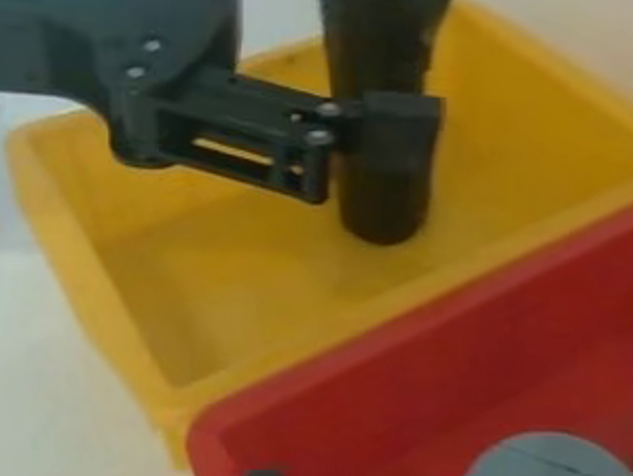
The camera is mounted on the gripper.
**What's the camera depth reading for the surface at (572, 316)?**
About 0.319 m

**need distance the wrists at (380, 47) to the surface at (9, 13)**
About 0.161 m

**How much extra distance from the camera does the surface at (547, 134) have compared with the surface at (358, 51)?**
About 0.067 m

